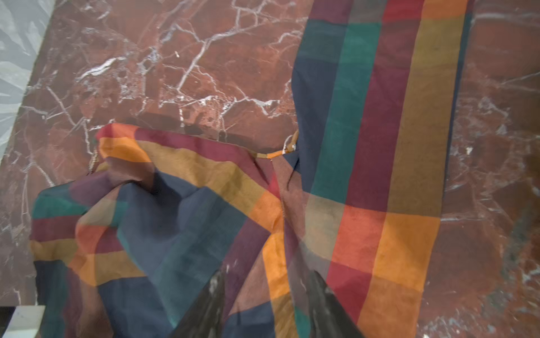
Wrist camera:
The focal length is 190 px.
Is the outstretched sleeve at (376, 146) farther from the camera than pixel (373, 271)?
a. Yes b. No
a
